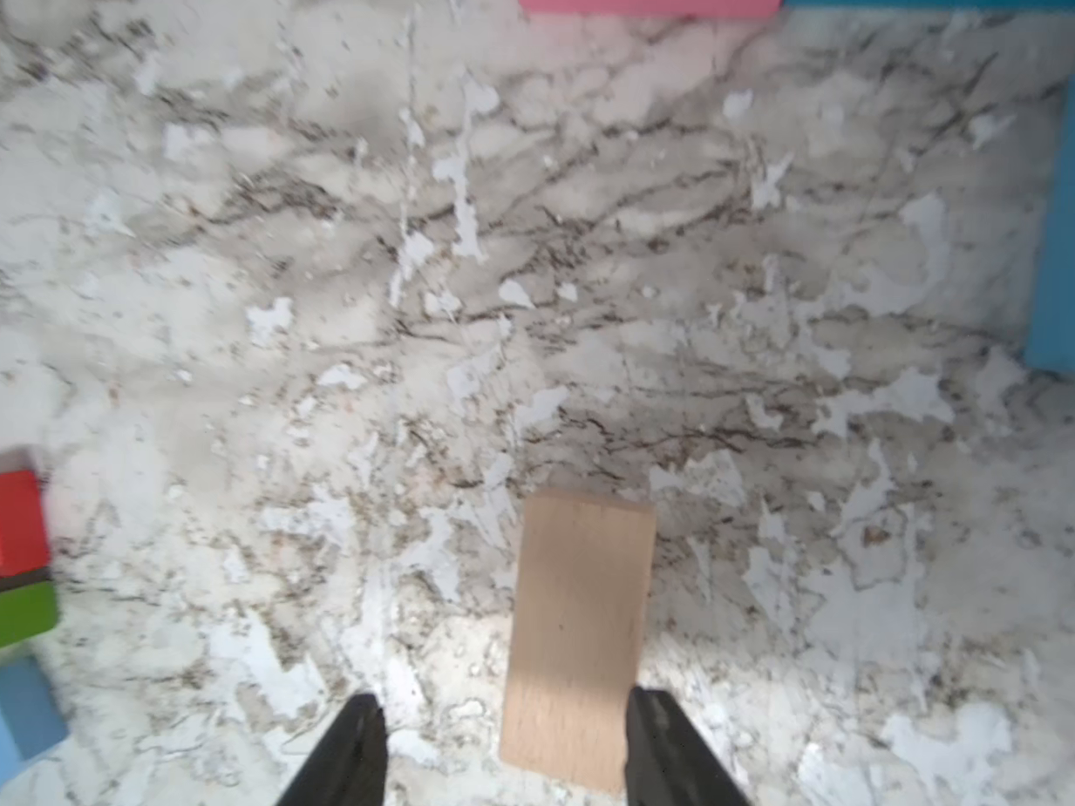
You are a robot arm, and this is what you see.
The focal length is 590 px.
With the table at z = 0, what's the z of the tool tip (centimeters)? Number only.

5.4

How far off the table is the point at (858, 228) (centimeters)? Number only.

0.0

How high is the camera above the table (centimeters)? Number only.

14.6

